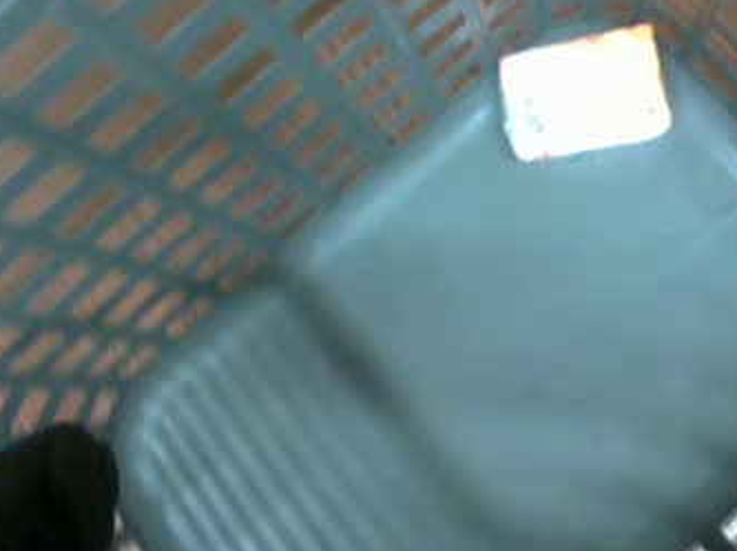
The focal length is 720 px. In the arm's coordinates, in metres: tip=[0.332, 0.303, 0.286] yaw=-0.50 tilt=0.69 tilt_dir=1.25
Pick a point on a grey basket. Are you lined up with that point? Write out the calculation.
Grey basket: pixel (142, 209)
Going straight down, the gripper lands at: (526, 401)
Offset right in the picture: about -0.133 m
Offset up in the picture: about 0.071 m
Picture right, in the arm's axes = (cos(yaw), sin(yaw)) = (cos(-0.50), sin(-0.50)) = (0.878, -0.479)
Picture up, in the arm's axes = (-sin(yaw), cos(yaw)) = (0.479, 0.878)
Move = offset right * picture right + offset up * picture up = -0.133 * (0.878, -0.479) + 0.071 * (0.479, 0.878) = (-0.083, 0.126) m
Target = tip + move = (0.332, 0.303) + (-0.083, 0.126) = (0.249, 0.429) m
Length of the move = sqrt((-0.083)^2 + 0.126^2) = 0.151 m
Lined up (within 0.02 m)? 0.151 >= 0.02, so no
